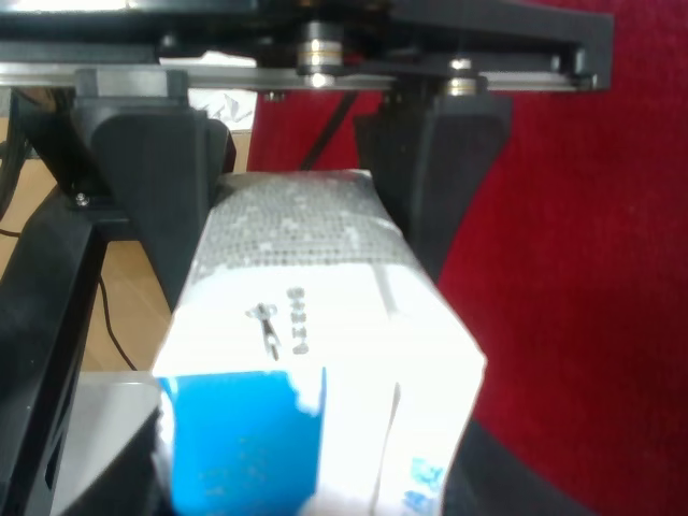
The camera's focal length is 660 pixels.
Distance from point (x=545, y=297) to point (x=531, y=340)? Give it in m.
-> 0.026m
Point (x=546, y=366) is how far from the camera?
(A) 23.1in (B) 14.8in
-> B
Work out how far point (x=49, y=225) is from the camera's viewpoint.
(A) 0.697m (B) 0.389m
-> B
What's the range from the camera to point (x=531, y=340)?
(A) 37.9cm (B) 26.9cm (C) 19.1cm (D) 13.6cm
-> A
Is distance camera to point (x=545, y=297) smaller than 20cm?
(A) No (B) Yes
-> A
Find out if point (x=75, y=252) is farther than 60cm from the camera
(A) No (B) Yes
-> A
